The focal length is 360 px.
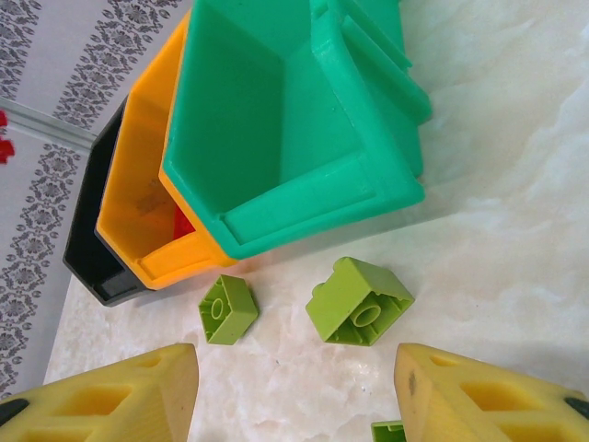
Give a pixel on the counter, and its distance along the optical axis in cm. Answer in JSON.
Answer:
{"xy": [515, 184], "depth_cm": 13.8}

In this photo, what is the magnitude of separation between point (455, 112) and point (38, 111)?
2.699 feet

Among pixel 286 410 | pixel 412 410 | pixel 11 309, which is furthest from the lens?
pixel 11 309

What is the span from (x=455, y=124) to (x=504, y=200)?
45 mm

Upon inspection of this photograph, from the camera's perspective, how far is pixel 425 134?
17.5 centimetres

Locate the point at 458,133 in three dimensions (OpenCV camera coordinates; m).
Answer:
(0.074, -0.041, 0.162)

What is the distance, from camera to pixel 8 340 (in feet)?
2.106

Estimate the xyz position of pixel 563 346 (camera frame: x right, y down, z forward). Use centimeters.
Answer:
(8.6, 3.9, 11.4)

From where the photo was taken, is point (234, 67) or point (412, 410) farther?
point (234, 67)

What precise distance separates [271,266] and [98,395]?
0.555 ft

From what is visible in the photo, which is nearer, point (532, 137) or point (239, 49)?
point (532, 137)

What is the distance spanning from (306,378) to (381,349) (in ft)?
0.164

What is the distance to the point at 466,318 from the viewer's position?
13.9cm

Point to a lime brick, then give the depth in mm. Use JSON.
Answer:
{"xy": [359, 301], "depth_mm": 139}

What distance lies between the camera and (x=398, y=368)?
0.091 m

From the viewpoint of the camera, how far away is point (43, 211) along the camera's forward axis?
2.369ft

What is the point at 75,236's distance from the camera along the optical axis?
0.370m

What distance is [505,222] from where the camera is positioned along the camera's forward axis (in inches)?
5.39

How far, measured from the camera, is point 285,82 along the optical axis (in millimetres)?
271
